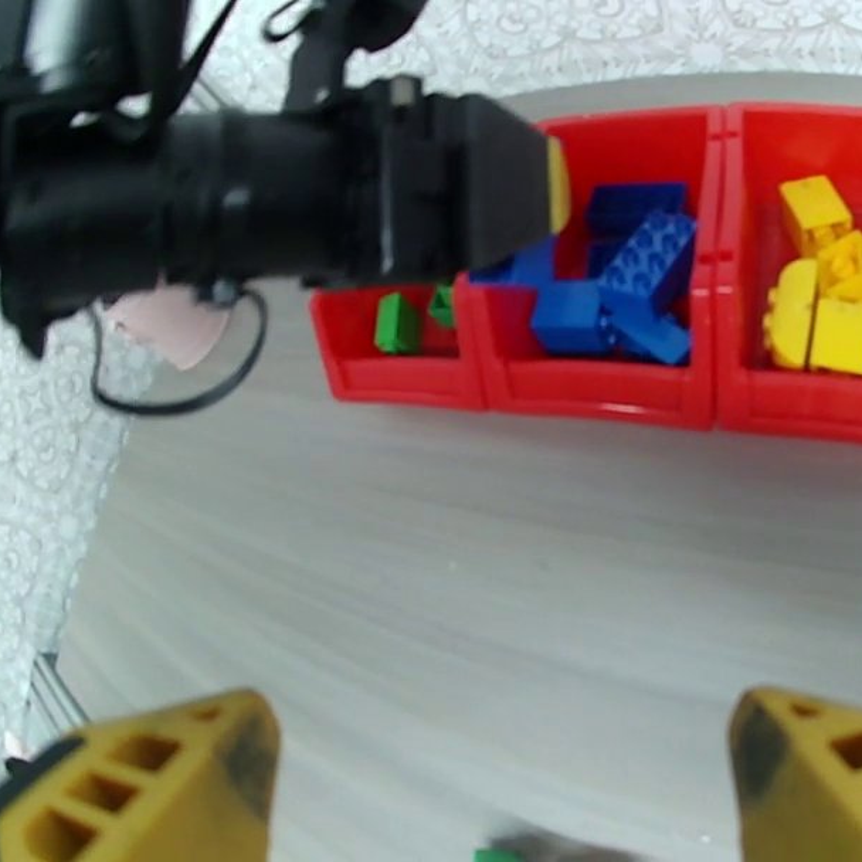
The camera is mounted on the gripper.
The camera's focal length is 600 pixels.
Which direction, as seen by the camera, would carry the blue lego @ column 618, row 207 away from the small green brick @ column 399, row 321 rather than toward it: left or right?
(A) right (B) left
A
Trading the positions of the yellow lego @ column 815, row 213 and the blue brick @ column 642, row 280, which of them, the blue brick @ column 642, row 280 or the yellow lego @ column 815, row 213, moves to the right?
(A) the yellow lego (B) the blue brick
B
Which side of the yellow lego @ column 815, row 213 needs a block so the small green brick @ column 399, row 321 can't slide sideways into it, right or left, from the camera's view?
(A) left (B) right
A
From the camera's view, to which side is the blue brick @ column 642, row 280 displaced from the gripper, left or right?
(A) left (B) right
B
